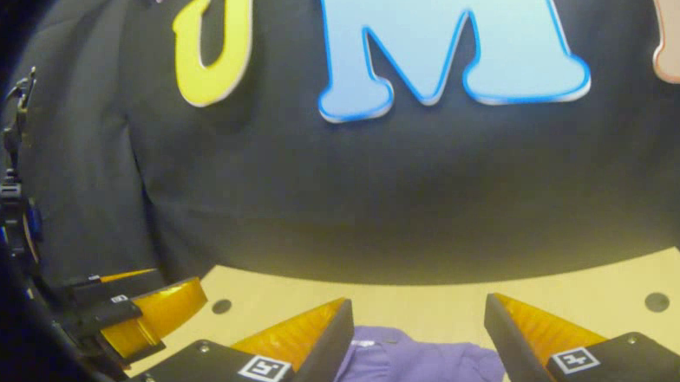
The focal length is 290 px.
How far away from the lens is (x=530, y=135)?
292 mm

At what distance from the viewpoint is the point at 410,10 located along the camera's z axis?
10.83 inches

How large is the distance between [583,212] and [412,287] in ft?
1.151

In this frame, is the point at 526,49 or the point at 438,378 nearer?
the point at 526,49

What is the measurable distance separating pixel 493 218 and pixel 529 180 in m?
0.089

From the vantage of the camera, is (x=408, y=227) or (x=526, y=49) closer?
(x=526, y=49)

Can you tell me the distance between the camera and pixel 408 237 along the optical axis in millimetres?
451

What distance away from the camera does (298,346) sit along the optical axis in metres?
0.095

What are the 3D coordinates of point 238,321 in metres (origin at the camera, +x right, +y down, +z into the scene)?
(-0.231, 0.307, 0.508)

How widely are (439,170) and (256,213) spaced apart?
1.297 feet

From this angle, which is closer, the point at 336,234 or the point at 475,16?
the point at 475,16

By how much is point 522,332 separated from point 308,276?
1.899 feet

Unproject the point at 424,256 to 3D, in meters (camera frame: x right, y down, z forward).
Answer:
(0.143, 0.133, 0.462)

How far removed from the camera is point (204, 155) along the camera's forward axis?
0.580 metres

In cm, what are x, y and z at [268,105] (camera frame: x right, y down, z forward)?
(-12.7, -15.9, 44.4)

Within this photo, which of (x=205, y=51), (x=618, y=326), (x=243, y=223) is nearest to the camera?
(x=618, y=326)

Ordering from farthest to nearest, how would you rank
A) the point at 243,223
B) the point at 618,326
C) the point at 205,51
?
the point at 243,223 > the point at 205,51 > the point at 618,326

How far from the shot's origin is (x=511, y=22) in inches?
8.91

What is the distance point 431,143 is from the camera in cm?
35.2

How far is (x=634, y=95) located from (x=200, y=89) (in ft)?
2.477

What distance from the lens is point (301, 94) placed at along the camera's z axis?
40.9 cm

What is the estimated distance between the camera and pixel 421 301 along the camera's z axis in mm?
465

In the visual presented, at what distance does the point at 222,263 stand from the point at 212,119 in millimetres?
493
